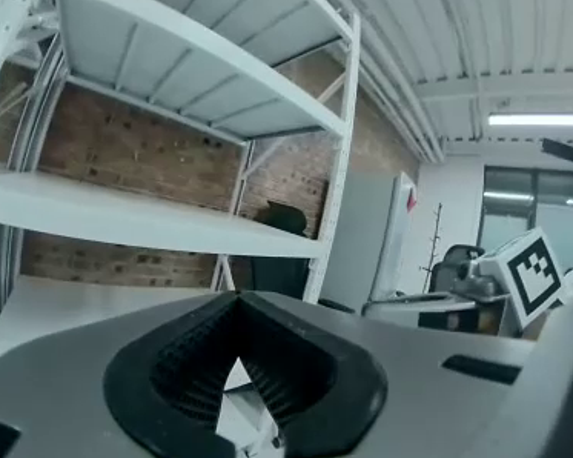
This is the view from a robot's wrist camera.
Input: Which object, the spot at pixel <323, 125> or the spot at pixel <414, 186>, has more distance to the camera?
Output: the spot at pixel <414, 186>
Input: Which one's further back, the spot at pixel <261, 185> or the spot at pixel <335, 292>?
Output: the spot at pixel <335, 292>
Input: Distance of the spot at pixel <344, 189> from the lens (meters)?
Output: 1.73 m
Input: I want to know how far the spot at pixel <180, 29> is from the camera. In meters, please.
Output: 0.31 m
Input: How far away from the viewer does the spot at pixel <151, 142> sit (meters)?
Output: 0.87 m
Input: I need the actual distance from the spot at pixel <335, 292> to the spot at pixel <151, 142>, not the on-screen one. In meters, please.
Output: 1.51 m
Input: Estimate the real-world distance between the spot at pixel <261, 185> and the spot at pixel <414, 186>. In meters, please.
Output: 1.17 m
